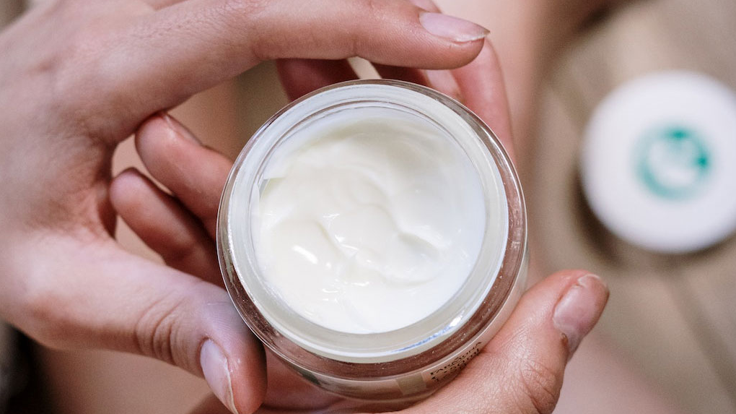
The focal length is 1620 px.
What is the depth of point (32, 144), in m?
0.345
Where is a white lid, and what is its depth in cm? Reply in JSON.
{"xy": [674, 160], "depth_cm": 53.3}
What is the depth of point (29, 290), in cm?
34.9
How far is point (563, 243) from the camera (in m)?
0.542
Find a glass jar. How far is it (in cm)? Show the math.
Pixel: (405, 344)
Edges: (354, 83), (401, 401)
Apparent span = √((401 − 354)² + (401 − 83)²) = 321 px
True span ≈ 6.2 cm
Depth = focal length × true span / apparent span = 1620 × 6.2 / 321 = 31.3 cm
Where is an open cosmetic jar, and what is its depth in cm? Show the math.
Pixel: (372, 238)
Edges: (348, 83), (402, 401)
Apparent span = √((402 − 348)² + (401 − 83)²) = 323 px
True span ≈ 6.4 cm
Depth = focal length × true span / apparent span = 1620 × 6.4 / 323 = 32.1 cm
